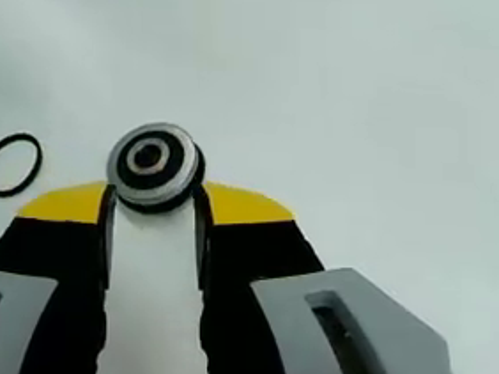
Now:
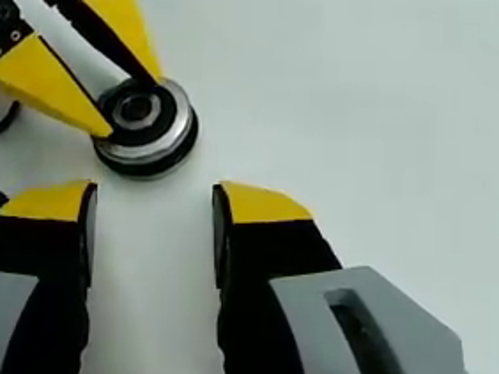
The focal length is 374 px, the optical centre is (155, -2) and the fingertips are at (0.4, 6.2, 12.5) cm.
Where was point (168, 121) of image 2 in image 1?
[177, 164]
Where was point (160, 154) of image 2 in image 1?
[171, 194]
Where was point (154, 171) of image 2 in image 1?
[166, 209]
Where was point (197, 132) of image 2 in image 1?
[204, 170]
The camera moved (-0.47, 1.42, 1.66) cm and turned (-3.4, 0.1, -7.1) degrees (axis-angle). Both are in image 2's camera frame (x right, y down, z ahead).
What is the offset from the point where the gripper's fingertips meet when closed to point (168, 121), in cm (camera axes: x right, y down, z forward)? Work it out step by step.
In image 1: (177, 164)
Lens distortion: too large to triangulate
Depth ~ 13.6 cm
Right of the camera = (x - centre x) * depth / focal length = (168 - 155) * 13.6 / 374 = 0.5 cm
Down from the camera = (y - centre y) * depth / focal length = (121 - (-2)) * 13.6 / 374 = 4.5 cm
Offset = (right, down, depth) - fingertips = (0.5, 4.5, 13.6) - (0.4, 6.2, 12.5) = (0.1, -1.7, 1.1) cm
Would the fingertips close on that exact spot? maybe
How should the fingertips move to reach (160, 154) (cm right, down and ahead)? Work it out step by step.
In image 1: (171, 194)
Lens distortion: too large to triangulate
Depth ~ 13.0 cm
Right of the camera ~ 0.2 cm
Down from the camera ~ 5.8 cm
Offset = (right, down, depth) - fingertips = (0.2, 5.8, 13.0) - (0.4, 6.2, 12.5) = (-0.2, -0.4, 0.5) cm
Would the fingertips close on that exact spot? yes
